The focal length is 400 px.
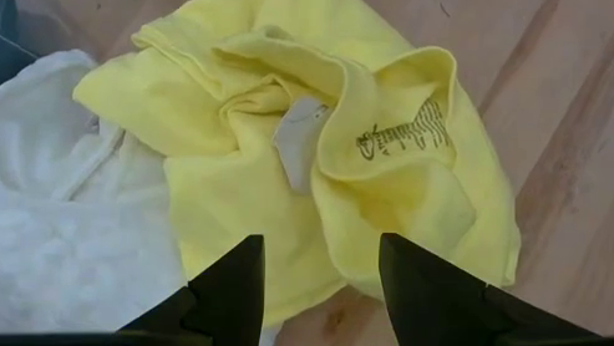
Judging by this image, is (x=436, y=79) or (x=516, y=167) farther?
(x=516, y=167)

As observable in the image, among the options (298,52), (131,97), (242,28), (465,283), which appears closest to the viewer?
(465,283)

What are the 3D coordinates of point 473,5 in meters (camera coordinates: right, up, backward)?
(0.117, 0.118, -0.291)

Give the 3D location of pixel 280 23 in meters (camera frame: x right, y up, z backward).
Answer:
(-0.016, 0.089, -0.241)

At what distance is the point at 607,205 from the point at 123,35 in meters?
0.371

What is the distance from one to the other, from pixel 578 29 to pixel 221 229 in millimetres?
265

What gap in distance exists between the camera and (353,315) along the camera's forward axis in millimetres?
254

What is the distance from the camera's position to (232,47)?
0.198 metres

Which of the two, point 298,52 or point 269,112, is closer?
point 298,52

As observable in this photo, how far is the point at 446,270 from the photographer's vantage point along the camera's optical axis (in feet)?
0.271

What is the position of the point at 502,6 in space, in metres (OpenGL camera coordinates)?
(0.135, 0.115, -0.287)

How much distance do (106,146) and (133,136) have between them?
0.017 metres

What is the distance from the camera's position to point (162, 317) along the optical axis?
0.061 m

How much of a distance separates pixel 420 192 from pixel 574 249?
12.1cm

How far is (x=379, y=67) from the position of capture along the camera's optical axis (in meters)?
0.217

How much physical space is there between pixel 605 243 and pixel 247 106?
22.0cm

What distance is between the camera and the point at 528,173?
25.8 cm

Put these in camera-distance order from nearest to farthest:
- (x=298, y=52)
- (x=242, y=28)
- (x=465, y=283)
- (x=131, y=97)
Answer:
(x=465, y=283) < (x=298, y=52) < (x=131, y=97) < (x=242, y=28)

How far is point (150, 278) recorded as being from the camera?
0.665ft

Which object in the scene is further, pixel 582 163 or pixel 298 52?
pixel 582 163

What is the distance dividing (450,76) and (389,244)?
0.482 feet

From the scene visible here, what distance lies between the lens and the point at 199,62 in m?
0.207

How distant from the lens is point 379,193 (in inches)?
7.59
